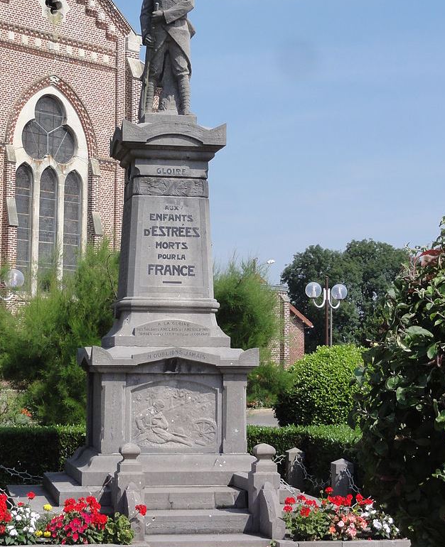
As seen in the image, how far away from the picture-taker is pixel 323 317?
64.4m

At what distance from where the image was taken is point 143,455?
415 inches

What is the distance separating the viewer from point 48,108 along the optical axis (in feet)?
99.5

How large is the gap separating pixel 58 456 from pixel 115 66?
20.7 meters

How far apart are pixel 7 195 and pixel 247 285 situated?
11182 millimetres

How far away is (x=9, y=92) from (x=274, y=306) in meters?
13.0

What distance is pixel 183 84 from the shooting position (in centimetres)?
1200

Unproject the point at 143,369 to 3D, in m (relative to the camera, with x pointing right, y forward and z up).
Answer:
(-0.93, 10.61, -1.12)

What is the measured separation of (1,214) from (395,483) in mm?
25299

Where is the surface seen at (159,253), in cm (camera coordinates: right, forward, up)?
(-79, 1127, 24)

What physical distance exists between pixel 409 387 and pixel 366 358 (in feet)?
1.48

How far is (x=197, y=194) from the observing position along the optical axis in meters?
11.4

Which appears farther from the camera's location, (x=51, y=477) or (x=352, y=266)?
(x=352, y=266)

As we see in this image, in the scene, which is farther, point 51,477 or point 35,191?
point 35,191

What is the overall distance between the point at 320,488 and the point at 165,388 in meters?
3.17

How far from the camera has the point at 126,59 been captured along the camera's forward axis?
105 feet

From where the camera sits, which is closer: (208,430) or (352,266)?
(208,430)

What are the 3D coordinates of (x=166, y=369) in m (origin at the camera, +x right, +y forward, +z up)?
(-0.66, 10.68, -1.14)

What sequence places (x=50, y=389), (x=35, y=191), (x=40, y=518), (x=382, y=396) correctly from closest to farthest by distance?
(x=382, y=396)
(x=40, y=518)
(x=50, y=389)
(x=35, y=191)

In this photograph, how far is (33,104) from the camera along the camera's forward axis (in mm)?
29681

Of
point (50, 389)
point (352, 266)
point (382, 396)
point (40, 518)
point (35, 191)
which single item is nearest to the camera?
point (382, 396)

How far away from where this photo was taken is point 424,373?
14.4 feet

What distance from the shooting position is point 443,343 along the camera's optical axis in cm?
432
